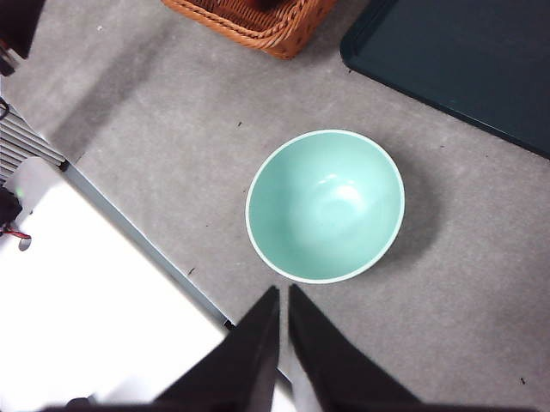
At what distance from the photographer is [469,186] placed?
306mm

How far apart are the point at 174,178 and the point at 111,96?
0.164m

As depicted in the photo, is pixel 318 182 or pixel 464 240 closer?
pixel 464 240

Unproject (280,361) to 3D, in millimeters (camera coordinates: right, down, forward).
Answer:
(-1, 126, 312)

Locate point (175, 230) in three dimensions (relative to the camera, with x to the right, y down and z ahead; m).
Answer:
(-0.106, 0.026, 0.387)

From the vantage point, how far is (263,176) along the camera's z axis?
1.059 ft

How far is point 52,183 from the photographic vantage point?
472 mm

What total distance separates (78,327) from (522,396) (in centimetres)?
38.6

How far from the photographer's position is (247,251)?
1.162 ft

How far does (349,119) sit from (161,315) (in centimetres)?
25.4

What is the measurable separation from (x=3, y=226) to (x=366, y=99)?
1.464 feet

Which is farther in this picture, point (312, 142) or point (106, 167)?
point (106, 167)

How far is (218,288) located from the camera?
1.150 ft

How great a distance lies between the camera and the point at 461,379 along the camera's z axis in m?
0.267

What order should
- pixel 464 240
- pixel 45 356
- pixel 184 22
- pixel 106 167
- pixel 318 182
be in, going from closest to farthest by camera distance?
pixel 464 240, pixel 318 182, pixel 45 356, pixel 106 167, pixel 184 22

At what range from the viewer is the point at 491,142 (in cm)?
31.1

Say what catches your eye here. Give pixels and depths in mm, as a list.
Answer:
- empty teal bowl [325, 206]: 342 mm
- dark tray [464, 60]: 338 mm

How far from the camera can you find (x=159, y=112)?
448 mm
